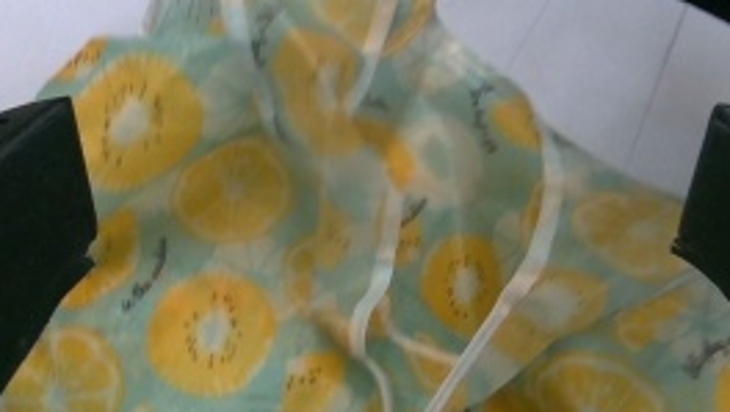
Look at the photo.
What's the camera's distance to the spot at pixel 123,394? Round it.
About 21cm from the camera.
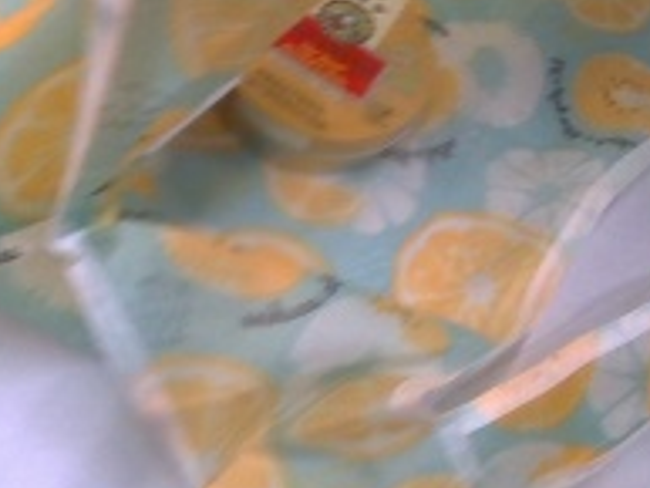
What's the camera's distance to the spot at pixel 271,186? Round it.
About 22cm from the camera.
